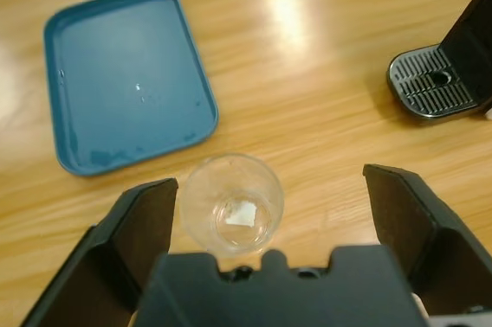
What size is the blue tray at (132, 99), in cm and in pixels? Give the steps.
True size ≈ 17.0 cm
Edges: (50, 101), (197, 55)
Size in pixels = √((197 - 50)² + (101 - 55)²) = 154 px
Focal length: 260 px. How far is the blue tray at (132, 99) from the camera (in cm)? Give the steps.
Distance = focal length · true size / size in pixels = 260 · 17.0 / 154 = 28.7 cm
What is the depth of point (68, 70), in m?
0.30
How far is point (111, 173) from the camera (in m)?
0.27
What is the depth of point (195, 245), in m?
0.25
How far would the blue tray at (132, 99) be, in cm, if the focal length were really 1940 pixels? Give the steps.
Distance = focal length · true size / size in pixels = 1940 · 17.0 / 154 = 214.2 cm
